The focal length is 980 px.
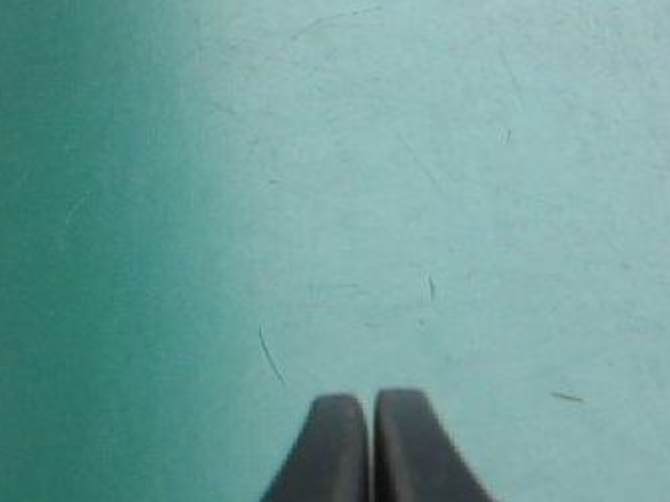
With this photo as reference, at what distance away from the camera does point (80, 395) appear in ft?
0.92

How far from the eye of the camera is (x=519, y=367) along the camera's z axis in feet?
0.95

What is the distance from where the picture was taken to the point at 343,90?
0.35 m

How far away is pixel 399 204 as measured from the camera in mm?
322

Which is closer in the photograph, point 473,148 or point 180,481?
point 180,481

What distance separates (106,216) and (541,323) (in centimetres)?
14.0

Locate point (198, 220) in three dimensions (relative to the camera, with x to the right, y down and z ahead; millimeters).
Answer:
(-44, -10, 315)

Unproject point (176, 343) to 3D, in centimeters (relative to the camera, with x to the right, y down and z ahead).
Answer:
(-4.6, 2.7, 29.1)

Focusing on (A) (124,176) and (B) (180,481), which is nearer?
(B) (180,481)

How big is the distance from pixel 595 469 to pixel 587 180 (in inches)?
4.04

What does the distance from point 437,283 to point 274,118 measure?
0.09m

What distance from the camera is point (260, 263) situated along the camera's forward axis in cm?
30.7

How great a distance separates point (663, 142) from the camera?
34.1 cm

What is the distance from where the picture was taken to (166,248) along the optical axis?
30.9 cm

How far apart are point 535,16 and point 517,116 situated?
0.176ft

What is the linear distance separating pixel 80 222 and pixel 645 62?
0.21 meters

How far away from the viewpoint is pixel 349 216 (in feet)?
1.04

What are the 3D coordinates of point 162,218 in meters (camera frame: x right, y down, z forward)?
(-0.055, -0.011, 0.315)

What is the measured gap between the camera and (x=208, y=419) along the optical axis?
278 mm

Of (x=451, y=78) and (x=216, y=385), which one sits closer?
(x=216, y=385)

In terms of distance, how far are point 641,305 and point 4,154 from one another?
0.689 ft
